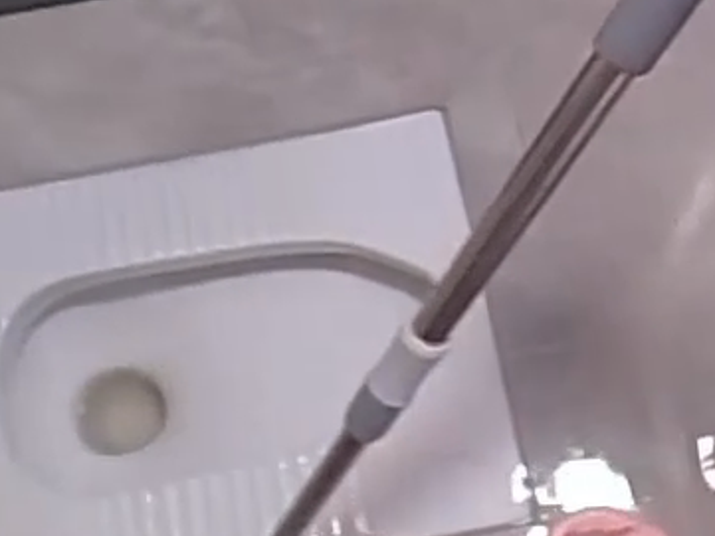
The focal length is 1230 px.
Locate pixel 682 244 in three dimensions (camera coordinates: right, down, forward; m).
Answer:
(0.349, -0.026, 1.307)

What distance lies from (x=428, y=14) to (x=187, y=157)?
1.042 feet

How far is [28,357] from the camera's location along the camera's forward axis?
1371 mm

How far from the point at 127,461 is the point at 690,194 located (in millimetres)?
690

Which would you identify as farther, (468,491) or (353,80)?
(353,80)

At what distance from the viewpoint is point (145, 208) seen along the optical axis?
1.393 m

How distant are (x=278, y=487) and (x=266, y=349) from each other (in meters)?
0.277

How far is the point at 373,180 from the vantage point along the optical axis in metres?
1.388

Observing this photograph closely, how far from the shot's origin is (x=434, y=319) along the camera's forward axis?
747 mm

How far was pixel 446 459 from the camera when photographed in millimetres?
1190

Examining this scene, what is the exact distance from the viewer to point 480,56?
1367 millimetres

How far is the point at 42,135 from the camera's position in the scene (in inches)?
53.56

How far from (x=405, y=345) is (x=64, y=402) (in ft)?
2.363

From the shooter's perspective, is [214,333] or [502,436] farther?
[214,333]

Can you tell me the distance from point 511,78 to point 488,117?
53 mm

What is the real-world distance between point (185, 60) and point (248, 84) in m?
0.109

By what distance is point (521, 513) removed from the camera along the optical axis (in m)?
1.189

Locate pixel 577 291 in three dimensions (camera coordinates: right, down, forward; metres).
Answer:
(0.234, 0.025, 1.300)

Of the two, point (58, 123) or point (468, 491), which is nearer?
point (468, 491)

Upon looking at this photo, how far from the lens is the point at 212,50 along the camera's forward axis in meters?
1.433

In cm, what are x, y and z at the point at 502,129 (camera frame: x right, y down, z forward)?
(15.9, -15.2, 134.6)
